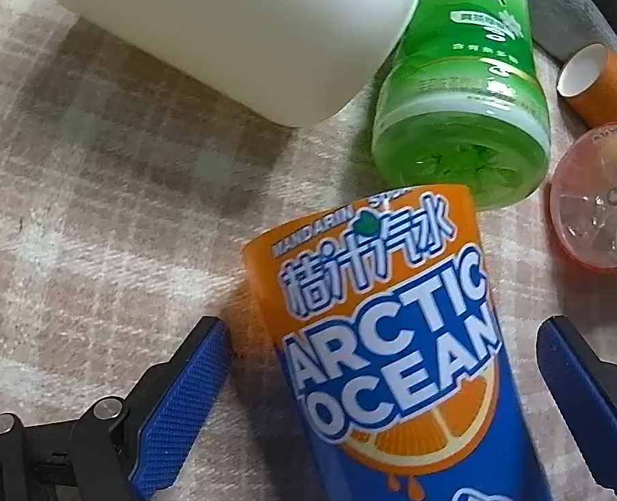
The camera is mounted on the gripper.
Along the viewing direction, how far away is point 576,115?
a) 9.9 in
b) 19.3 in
a)
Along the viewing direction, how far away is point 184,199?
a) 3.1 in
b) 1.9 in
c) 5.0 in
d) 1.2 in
c)
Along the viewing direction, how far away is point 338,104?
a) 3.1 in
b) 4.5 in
b)
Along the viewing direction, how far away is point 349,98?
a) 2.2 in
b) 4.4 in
b)
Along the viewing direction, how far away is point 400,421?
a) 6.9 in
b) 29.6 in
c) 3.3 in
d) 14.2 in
c)
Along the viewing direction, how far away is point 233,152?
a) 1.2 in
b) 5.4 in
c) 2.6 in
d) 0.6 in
b)
